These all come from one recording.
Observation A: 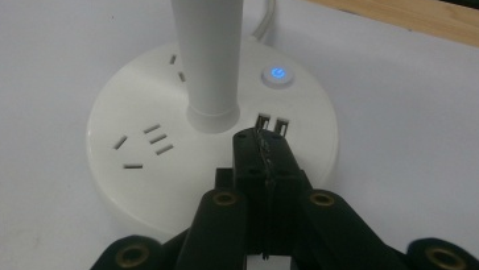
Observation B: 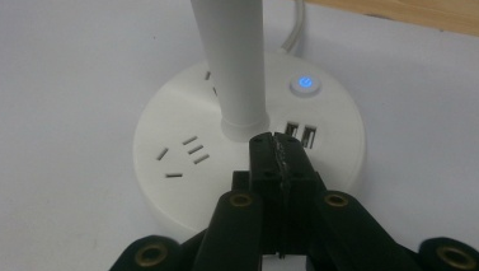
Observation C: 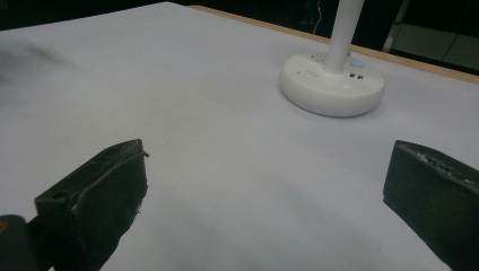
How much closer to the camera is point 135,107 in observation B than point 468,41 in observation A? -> 6.1 centimetres
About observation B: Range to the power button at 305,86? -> roughly 14.8 centimetres
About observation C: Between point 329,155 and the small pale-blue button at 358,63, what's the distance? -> roughly 15.2 centimetres
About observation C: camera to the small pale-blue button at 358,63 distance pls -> roughly 30.4 centimetres
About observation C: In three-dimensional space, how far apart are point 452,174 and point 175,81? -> roughly 29.5 centimetres
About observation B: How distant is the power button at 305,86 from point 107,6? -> roughly 23.5 centimetres
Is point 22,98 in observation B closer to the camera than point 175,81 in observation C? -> yes
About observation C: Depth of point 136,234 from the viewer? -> roughly 15.7 centimetres
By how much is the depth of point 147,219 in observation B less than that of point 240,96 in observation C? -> 14.6 centimetres
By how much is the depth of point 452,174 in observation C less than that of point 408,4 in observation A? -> 22.6 centimetres
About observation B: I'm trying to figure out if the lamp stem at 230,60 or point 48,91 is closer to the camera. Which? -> the lamp stem at 230,60
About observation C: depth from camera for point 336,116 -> roughly 26.6 centimetres
